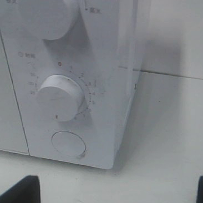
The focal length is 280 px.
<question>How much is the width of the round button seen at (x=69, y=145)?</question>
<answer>It's about 3.6 cm across.</answer>
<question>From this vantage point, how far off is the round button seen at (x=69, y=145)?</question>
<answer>Maybe 28.3 cm.</answer>
